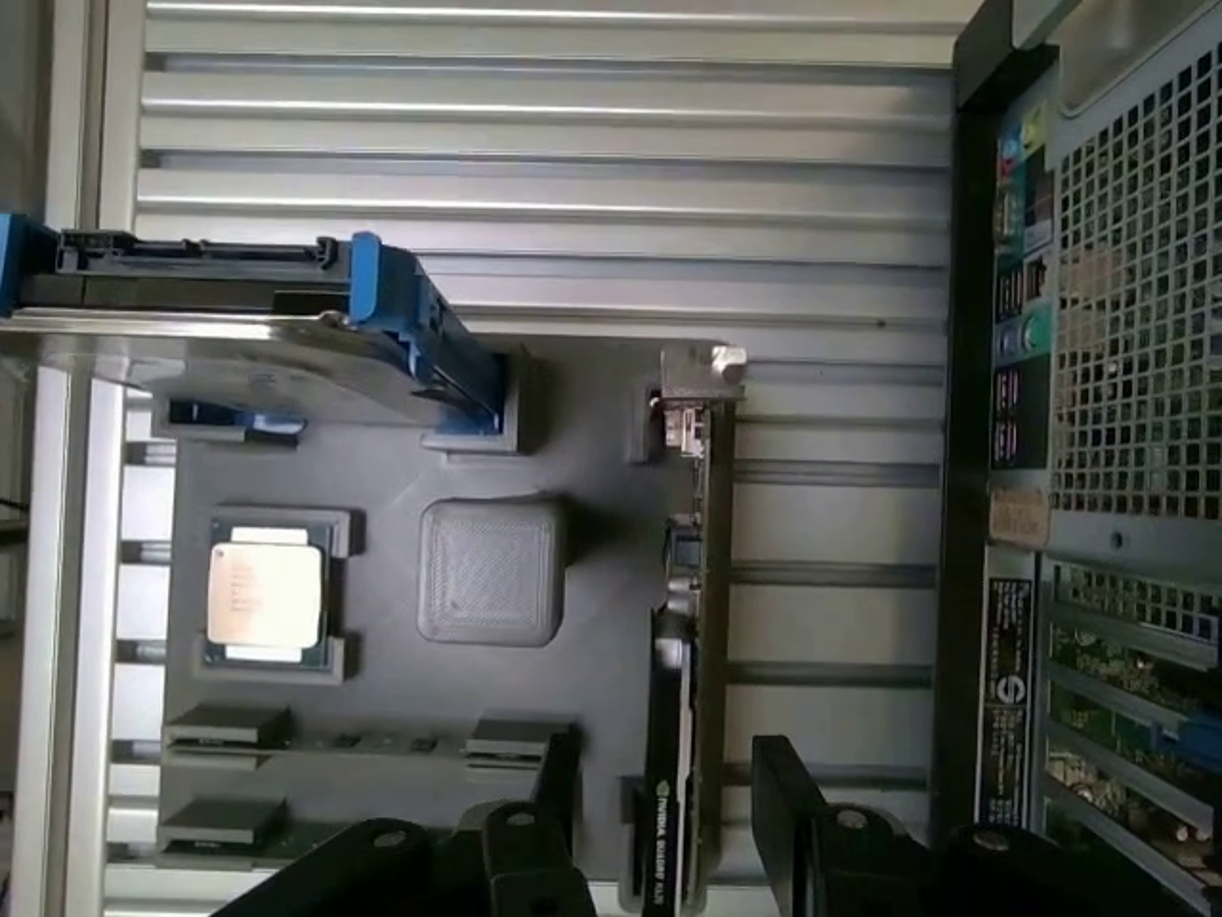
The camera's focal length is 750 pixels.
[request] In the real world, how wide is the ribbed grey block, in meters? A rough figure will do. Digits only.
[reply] 0.03
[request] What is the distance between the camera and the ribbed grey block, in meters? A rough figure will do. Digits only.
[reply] 0.15
